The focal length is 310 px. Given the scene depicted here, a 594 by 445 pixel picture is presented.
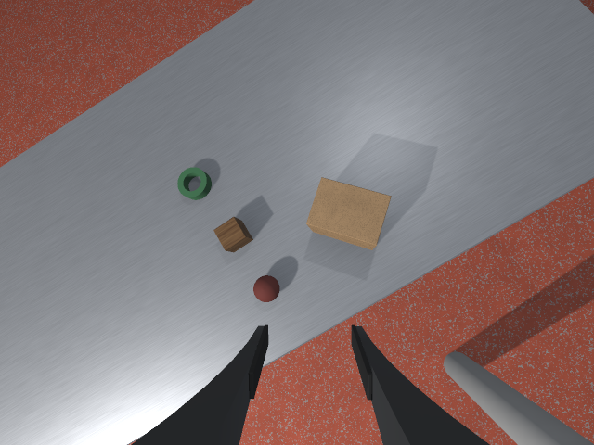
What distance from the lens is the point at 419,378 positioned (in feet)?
3.517

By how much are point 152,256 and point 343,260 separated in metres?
0.324

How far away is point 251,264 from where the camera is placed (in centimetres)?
49.5

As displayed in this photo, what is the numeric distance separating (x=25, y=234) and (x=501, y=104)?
0.857 meters

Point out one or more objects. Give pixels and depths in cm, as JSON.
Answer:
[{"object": "ball", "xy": [266, 288], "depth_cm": 44.5}, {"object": "box", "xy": [348, 213], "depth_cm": 40.2}, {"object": "cube", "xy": [233, 235], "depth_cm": 46.8}]

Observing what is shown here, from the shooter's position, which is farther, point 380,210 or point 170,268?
point 170,268

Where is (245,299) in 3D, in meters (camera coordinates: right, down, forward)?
(-0.082, 0.123, 0.487)

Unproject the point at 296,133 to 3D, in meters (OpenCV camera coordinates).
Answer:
(-0.001, -0.150, 0.520)

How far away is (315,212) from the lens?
410 mm

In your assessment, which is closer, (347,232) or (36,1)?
(347,232)

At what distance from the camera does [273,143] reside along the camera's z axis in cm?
52.5

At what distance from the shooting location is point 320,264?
47.7 centimetres

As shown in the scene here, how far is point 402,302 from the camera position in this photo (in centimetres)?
112.3

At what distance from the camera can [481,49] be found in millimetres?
491

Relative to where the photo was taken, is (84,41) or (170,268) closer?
(170,268)

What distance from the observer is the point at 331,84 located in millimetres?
525

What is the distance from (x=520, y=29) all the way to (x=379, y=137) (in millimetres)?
279

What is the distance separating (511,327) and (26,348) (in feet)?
4.336
